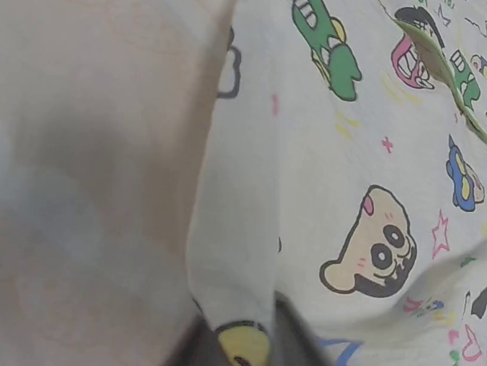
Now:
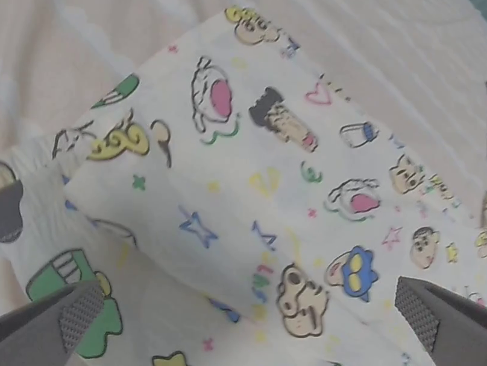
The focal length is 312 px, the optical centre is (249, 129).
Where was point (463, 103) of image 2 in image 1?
out of view
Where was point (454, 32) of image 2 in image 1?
out of view
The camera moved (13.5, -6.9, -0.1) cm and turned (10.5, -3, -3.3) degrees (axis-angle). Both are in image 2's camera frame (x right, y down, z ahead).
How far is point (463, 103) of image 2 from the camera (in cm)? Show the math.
Match in image 1: out of view, so can't triangulate
Depth ~ 45.3 cm
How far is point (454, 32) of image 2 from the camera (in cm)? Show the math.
Match in image 1: out of view, so can't triangulate
Depth ~ 60.3 cm
